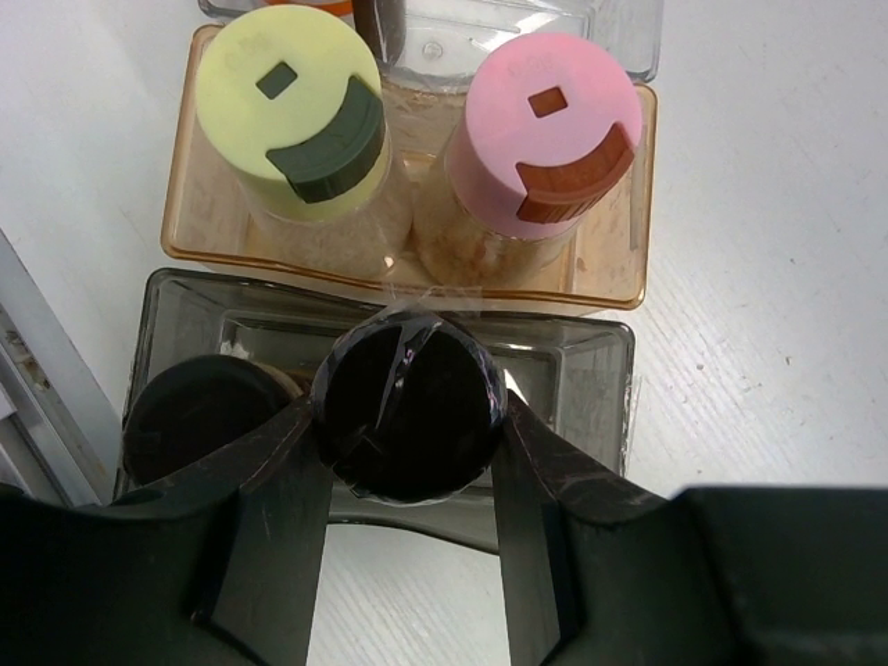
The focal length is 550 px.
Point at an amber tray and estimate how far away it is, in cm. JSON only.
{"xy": [627, 262], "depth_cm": 18.4}
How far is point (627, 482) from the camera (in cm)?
8.3
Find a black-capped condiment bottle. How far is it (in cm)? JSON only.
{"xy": [405, 386], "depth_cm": 11.8}
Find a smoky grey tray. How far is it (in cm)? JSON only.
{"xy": [600, 365], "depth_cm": 19.9}
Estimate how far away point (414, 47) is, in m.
0.252
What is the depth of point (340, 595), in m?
0.230
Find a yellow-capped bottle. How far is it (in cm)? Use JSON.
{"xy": [290, 100], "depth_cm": 13.3}
